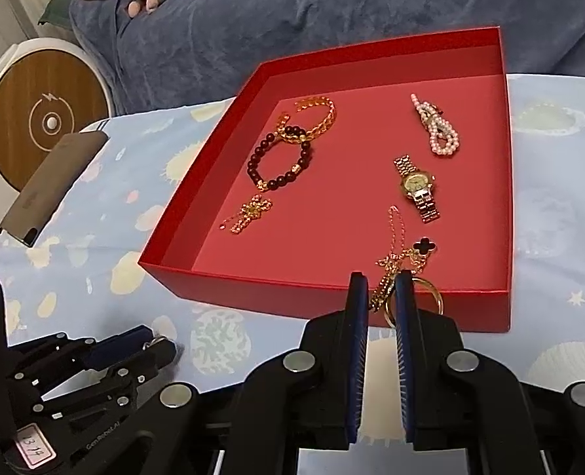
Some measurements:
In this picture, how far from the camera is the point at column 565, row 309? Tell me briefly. 17.9 cm or so.
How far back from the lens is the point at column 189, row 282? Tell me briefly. Around 26.2 cm.
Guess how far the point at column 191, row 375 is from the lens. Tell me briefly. Maybe 26.2 cm.
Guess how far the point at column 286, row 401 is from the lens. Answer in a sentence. It's 7.3 cm away.
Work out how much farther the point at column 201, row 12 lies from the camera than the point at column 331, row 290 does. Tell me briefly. 68.3 cm.
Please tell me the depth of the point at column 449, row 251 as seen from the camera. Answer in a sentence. I'd say 23.1 cm.
